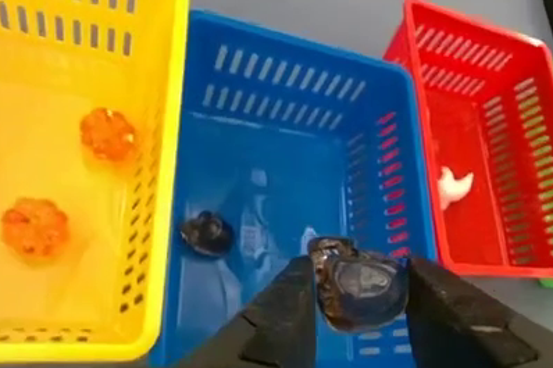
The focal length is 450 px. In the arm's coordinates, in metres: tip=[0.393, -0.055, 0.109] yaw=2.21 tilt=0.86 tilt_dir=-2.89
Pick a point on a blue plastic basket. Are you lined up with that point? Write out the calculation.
Blue plastic basket: at (286, 111)
Spot straight below the gripper: (356, 285)
Error right in the picture ≈ 0.014 m, after correcting for the viewing angle (in raw pixels, the point is left of the landing spot)
Error up in the picture ≈ 0.116 m
Picture right, in the arm's axes = (cos(yaw), sin(yaw)) = (cos(2.21), sin(2.21)) = (-0.597, 0.803)
Picture up, in the arm's axes = (-sin(yaw), cos(yaw)) = (-0.803, -0.597)
Move = error right × picture right + error up × picture up = 0.014 × (-0.597, 0.803) + 0.116 × (-0.803, -0.597) = (-0.102, -0.058) m
Goal = tip + move = (0.393, -0.055) + (-0.102, -0.058) = (0.291, -0.113) m
Distance to move = √((-0.102)² + (-0.058)²) = 0.117 m
Lined up (within 0.02 m)? 0.117 ≥ 0.02, so no
